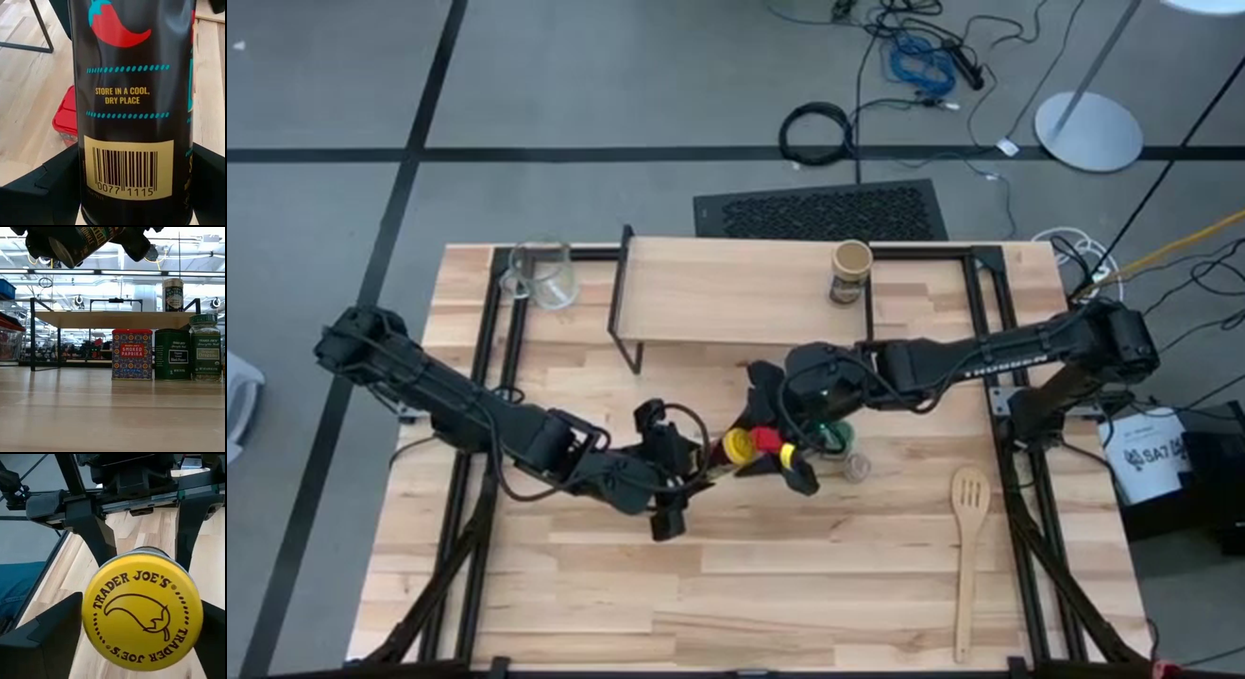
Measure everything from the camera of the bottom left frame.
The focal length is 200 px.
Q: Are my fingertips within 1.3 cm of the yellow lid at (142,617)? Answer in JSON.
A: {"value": false}
